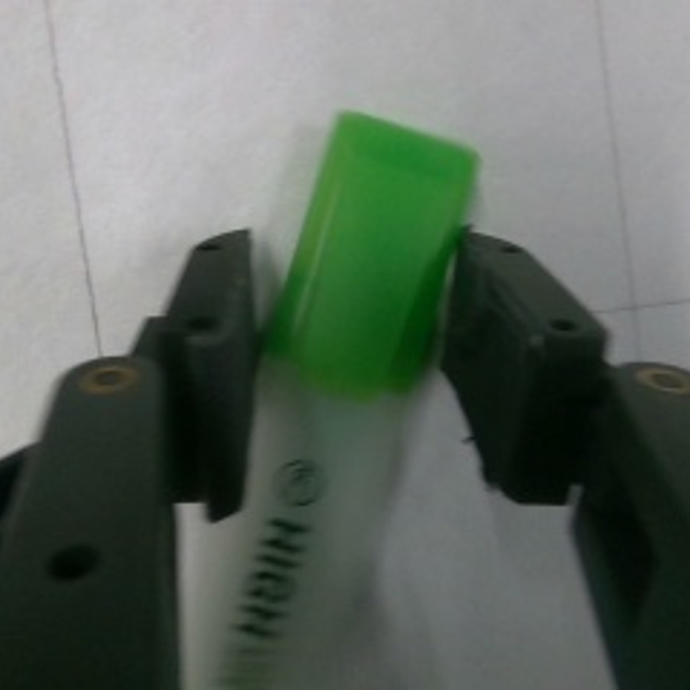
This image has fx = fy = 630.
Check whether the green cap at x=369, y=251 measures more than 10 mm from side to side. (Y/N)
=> Y
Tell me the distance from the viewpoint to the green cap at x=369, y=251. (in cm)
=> 9.7 cm or so.
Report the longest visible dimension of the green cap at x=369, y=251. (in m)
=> About 0.043 m, I think.
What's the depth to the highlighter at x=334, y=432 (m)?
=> Its depth is about 0.097 m.
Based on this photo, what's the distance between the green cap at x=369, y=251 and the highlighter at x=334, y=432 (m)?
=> They're about 0.029 m apart.
